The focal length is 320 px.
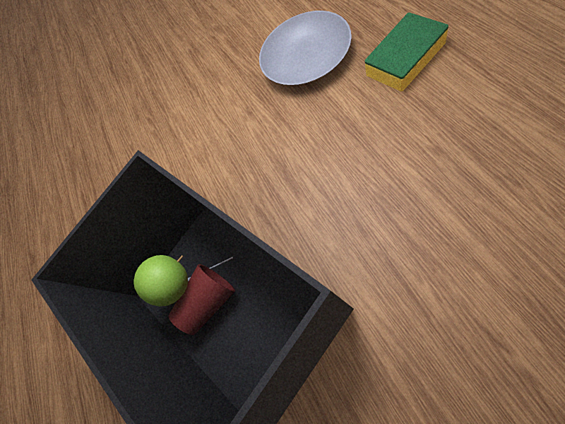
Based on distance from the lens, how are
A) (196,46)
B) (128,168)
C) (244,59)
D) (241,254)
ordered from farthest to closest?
(196,46) > (244,59) > (241,254) > (128,168)

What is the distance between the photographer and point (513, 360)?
347mm

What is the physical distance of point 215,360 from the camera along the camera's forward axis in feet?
1.467

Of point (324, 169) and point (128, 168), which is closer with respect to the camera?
point (128, 168)

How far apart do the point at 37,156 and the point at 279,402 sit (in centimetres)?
79.3

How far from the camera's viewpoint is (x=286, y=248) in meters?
0.477

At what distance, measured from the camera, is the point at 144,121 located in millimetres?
685

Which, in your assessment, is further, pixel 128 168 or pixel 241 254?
pixel 241 254

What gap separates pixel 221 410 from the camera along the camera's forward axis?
0.388m

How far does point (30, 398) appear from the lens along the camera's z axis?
52.3cm

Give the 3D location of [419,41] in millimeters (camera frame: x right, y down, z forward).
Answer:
(212, -264, 494)

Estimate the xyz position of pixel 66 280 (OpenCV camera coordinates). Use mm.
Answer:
(-279, 88, 411)

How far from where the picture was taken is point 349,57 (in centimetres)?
57.0

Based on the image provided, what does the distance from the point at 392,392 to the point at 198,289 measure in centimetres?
26.8

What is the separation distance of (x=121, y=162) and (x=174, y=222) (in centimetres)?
25.0

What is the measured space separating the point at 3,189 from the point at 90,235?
0.550 m

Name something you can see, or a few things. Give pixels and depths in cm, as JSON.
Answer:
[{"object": "cup", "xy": [200, 299], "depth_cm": 42.4}, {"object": "bowl", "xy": [305, 47], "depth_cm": 60.7}, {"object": "sponge", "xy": [406, 51], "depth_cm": 49.5}]

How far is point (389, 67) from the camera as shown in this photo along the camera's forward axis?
494mm
